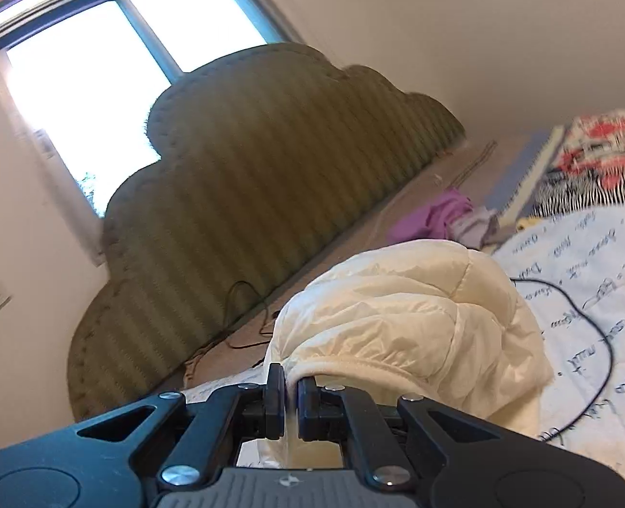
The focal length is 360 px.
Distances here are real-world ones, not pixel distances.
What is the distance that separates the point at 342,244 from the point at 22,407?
115.8 cm

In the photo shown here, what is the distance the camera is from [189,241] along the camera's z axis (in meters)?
1.004

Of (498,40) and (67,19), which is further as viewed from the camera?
(498,40)

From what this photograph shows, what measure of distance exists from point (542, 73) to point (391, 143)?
2.845 ft

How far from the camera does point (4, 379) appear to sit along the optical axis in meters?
0.712

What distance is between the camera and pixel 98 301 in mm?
866

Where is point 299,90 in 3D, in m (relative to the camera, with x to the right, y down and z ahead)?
(-0.040, -0.608, 1.238)

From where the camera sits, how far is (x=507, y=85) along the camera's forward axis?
145.0cm

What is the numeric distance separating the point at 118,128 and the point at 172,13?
56.5 cm

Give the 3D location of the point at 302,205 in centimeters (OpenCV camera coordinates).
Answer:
(-3.1, -16.3, 120.2)

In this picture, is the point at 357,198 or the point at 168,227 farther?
the point at 357,198

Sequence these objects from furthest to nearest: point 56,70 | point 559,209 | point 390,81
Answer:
point 390,81 → point 56,70 → point 559,209

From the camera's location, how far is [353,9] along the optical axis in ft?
4.788

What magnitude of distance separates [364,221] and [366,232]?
0.114m

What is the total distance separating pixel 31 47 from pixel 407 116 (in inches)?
62.34

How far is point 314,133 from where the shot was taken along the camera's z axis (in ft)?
4.102

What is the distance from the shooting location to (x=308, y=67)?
127.1 cm

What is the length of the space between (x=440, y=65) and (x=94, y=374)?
6.683 feet

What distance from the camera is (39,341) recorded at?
31.06 inches

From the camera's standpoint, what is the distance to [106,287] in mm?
882

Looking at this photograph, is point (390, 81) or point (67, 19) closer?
point (67, 19)

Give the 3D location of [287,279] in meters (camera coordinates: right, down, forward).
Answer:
(-0.080, 0.081, 1.154)

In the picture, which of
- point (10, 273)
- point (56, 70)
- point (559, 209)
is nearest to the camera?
point (559, 209)
